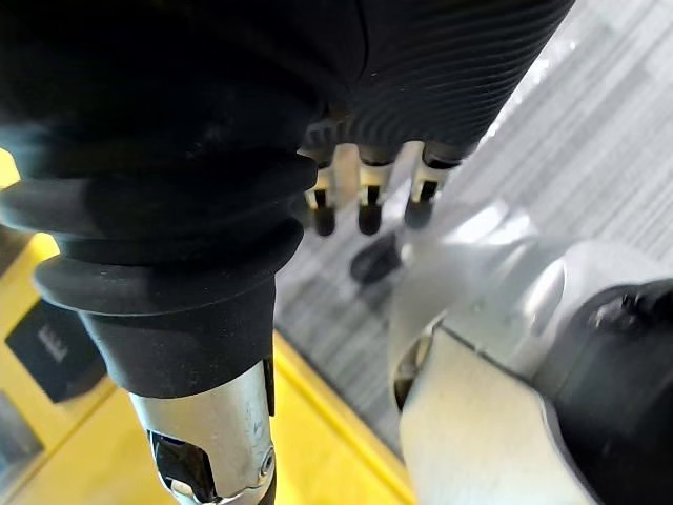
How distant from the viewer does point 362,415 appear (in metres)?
0.589

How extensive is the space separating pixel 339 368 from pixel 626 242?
0.552 metres

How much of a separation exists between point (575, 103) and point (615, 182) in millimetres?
155

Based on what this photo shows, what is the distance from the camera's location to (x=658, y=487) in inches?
3.52

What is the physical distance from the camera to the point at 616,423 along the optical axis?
0.346 ft

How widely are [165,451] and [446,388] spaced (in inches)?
4.68

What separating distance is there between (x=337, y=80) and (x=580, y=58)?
0.744 metres

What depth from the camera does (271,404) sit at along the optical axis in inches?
3.35

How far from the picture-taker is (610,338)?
0.125 meters

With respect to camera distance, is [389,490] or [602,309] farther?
[389,490]

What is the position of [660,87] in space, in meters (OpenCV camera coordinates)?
(0.579, -0.309, 0.540)

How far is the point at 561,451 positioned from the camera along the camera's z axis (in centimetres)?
9.6

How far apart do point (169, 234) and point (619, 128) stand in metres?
0.769

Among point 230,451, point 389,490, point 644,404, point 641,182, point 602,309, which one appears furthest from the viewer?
point 641,182

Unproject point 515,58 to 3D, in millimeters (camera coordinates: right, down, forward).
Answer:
(40, -44, 69)

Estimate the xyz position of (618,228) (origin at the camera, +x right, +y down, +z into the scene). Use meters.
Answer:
(0.504, -0.063, 0.552)

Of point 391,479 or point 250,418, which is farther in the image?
point 391,479

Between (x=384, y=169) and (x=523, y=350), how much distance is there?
104 millimetres

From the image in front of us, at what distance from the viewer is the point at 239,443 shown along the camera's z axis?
2.71 inches

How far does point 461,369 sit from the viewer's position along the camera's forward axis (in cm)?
14.2

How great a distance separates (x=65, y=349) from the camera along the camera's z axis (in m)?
0.365

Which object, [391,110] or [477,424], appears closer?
[391,110]

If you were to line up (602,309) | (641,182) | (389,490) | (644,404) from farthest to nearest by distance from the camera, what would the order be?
(641,182), (389,490), (602,309), (644,404)
